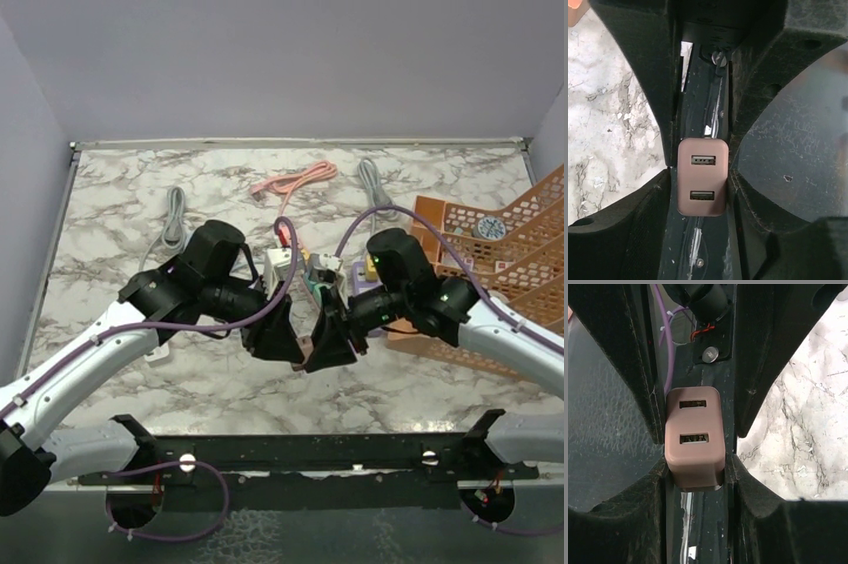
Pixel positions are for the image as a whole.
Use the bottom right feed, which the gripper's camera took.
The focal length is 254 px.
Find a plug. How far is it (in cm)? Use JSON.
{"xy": [694, 437], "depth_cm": 11.1}
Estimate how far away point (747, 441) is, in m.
0.353
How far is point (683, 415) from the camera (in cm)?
11.4
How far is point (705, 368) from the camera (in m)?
0.423
